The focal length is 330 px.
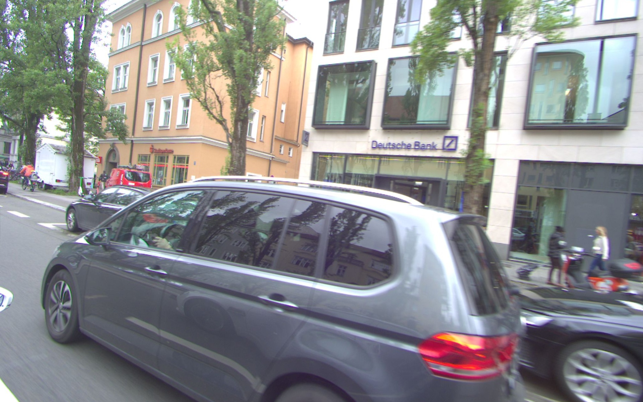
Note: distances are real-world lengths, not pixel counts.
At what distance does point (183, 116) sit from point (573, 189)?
83.3 feet

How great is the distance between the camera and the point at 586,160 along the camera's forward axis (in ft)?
40.1

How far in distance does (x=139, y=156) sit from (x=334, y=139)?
21.1 m

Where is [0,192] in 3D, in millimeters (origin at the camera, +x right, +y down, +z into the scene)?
(-16953, -868, 17394)

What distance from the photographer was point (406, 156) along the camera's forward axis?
15426mm

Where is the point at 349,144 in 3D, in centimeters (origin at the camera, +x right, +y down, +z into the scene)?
(133, -315, 1666)

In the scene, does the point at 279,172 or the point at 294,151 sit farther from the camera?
the point at 294,151

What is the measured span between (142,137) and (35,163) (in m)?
7.74

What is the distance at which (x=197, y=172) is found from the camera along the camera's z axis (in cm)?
2416

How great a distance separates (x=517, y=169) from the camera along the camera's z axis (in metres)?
13.2

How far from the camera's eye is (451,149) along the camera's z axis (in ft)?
46.9

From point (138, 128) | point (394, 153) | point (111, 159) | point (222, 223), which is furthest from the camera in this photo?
point (111, 159)

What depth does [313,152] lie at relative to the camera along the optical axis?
1777 centimetres

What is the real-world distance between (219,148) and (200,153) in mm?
1594

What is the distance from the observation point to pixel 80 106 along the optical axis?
2130 cm

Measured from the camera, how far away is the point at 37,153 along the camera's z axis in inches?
934

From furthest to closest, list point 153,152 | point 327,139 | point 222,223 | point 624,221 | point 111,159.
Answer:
point 111,159 > point 153,152 > point 327,139 > point 624,221 > point 222,223

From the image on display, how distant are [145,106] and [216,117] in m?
20.9

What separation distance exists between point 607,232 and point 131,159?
33.2m

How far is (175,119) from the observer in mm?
26203

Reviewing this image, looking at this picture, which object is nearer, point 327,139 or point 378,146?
point 378,146

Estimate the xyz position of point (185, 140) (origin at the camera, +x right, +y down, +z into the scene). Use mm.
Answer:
(-10495, -5115, 25156)

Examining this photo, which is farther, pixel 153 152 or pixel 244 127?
pixel 153 152
